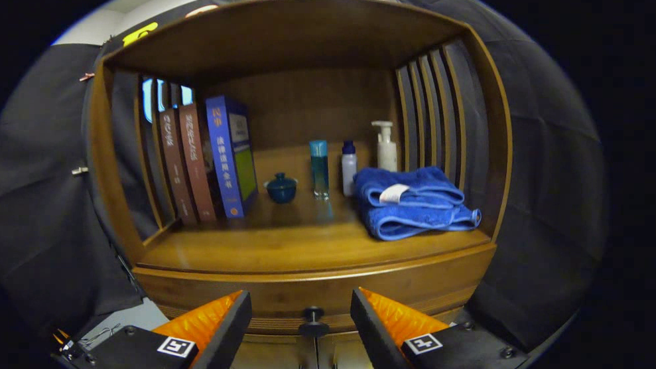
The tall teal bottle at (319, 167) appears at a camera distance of 498mm.
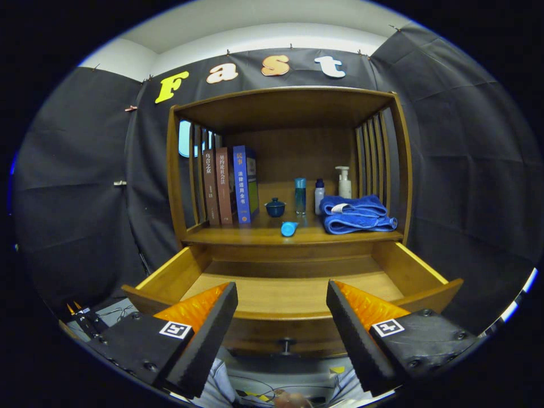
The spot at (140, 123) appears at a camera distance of 967mm.
